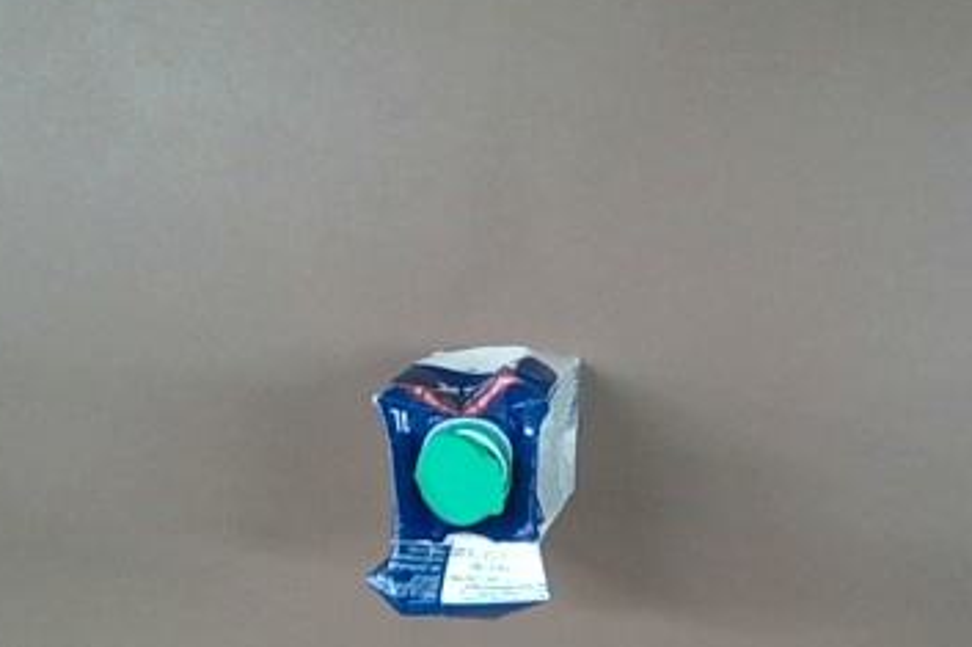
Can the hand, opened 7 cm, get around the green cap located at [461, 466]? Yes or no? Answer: yes
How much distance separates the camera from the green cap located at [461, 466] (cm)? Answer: The depth is 34.5 cm.
